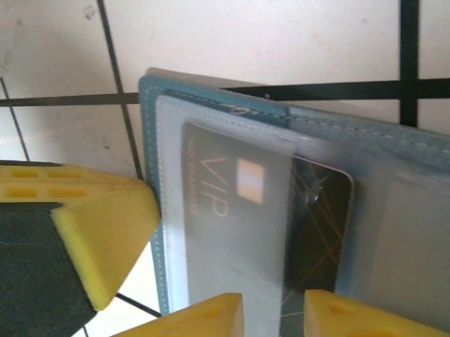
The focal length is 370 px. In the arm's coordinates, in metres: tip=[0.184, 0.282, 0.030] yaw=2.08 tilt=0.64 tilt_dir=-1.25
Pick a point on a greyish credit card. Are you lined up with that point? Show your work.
Greyish credit card: pixel (266, 212)
Where the gripper would land if lowered straight down: (294, 290)
Offset right in the picture ≈ -0.009 m
Offset up in the picture ≈ 0.021 m
Picture right, in the arm's axes = (cos(yaw), sin(yaw)) = (cos(2.08), sin(2.08)) = (-0.487, 0.873)
Picture up, in the arm's axes = (-sin(yaw), cos(yaw)) = (-0.873, -0.487)
Move = offset right × picture right + offset up × picture up = -0.009 × (-0.487, 0.873) + 0.021 × (-0.873, -0.487) = (-0.014, -0.018) m
New position = tip + move = (0.184, 0.282) + (-0.014, -0.018) = (0.170, 0.264) m
Length of the move = √((-0.014)² + (-0.018)²) = 0.023 m
Lined up (within 0.02 m)? 0.023 ≥ 0.02, so no
